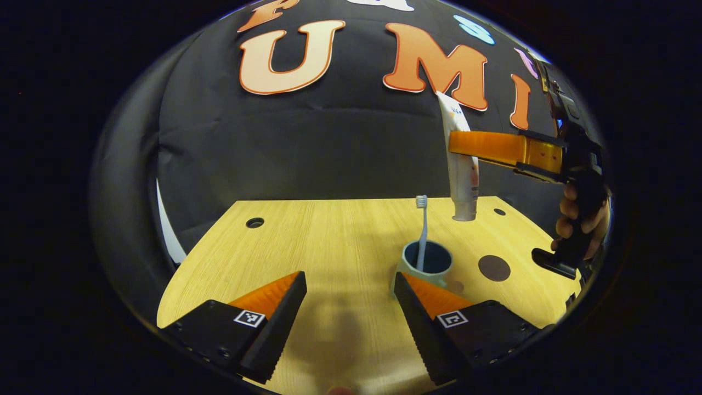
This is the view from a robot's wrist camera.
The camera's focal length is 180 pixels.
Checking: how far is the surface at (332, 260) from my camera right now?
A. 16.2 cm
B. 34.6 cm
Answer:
B. 34.6 cm
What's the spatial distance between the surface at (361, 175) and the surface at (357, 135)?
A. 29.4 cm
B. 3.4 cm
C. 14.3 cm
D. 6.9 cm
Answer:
C. 14.3 cm
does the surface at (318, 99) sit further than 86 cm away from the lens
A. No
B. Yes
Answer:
A. No
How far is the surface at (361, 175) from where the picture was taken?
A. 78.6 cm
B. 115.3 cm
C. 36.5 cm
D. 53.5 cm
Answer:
D. 53.5 cm
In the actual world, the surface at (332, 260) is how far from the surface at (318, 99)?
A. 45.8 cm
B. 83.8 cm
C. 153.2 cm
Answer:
A. 45.8 cm
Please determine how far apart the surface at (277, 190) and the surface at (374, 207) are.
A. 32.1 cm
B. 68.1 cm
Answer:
A. 32.1 cm
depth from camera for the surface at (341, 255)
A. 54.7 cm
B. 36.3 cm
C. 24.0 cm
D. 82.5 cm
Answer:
B. 36.3 cm
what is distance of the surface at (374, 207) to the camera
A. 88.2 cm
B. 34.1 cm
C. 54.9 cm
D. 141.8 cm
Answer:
C. 54.9 cm
